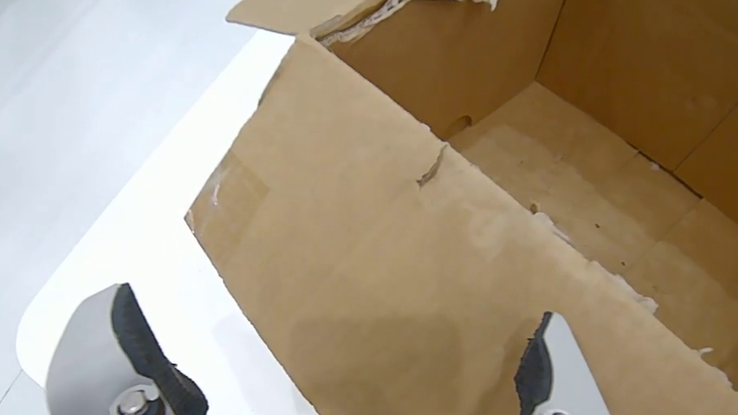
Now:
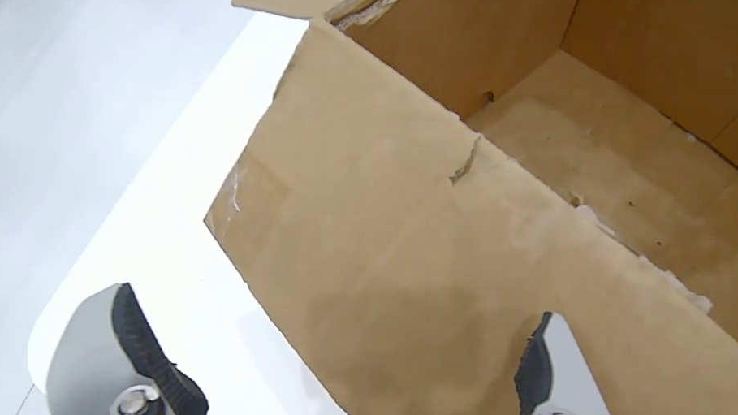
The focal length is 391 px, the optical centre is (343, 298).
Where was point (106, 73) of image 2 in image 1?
[104, 84]
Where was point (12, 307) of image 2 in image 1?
out of view
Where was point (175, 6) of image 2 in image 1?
[177, 25]
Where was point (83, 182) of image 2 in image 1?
[73, 188]
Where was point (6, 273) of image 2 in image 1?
out of view
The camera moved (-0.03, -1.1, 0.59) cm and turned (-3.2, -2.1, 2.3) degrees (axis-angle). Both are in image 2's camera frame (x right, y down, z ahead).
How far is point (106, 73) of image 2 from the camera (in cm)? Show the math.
Match in image 1: (104, 84)
Lens distortion: too large to triangulate
Estimated depth ≈ 137.3 cm
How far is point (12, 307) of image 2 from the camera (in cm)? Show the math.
Match in image 1: out of view, so can't triangulate
Estimated depth ≈ 113.6 cm
